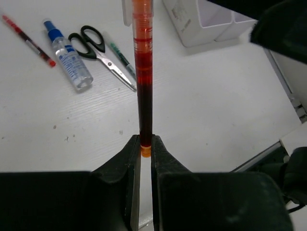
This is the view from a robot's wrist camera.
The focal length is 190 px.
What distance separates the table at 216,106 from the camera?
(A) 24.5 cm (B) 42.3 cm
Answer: (B)
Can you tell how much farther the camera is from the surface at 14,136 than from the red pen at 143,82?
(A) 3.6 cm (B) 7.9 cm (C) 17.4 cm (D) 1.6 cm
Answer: (C)
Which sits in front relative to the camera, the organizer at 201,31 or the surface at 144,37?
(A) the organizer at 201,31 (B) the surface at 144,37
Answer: (B)
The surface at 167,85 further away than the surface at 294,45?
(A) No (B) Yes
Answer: (B)
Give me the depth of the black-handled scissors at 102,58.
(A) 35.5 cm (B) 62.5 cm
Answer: (A)
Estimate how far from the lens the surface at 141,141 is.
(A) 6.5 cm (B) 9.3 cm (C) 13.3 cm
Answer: (C)
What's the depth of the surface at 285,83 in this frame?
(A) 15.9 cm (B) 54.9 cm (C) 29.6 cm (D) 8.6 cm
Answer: (B)
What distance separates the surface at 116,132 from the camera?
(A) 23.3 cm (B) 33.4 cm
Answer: (B)
